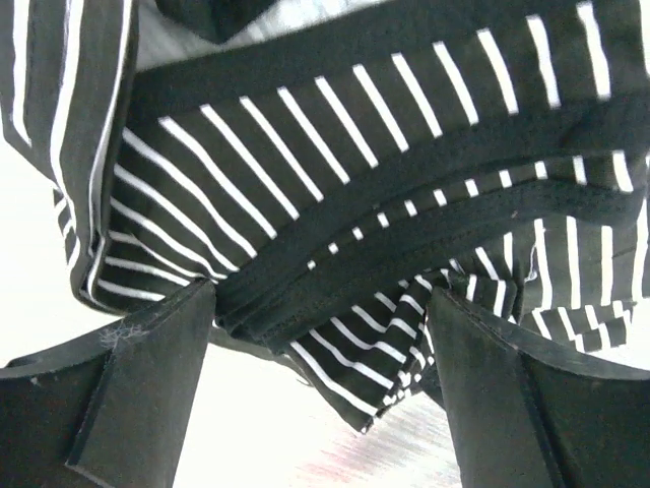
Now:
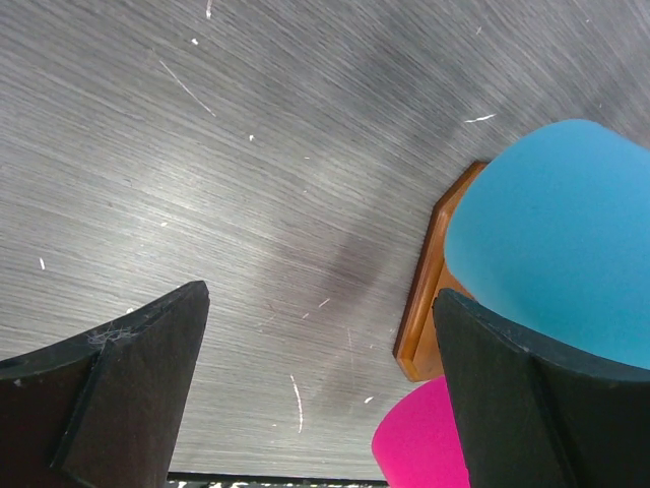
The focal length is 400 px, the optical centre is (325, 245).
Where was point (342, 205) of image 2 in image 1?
out of view
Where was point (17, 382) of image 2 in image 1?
on the gripper
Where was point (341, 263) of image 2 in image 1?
out of view
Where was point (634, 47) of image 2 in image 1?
out of view
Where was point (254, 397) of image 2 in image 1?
out of view
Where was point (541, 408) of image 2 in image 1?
on the gripper
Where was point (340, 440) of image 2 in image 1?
out of view
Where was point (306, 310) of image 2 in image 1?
out of view
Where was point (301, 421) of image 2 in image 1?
out of view
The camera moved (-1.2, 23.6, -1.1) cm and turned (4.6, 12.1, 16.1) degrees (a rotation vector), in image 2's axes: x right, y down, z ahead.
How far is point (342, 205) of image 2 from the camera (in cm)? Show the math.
Same point in image 1: out of view, so can't triangulate
Depth ~ 27.2 cm
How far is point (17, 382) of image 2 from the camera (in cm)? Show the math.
Same point in image 1: it moves with the camera, so can't triangulate
Depth ~ 5.8 cm
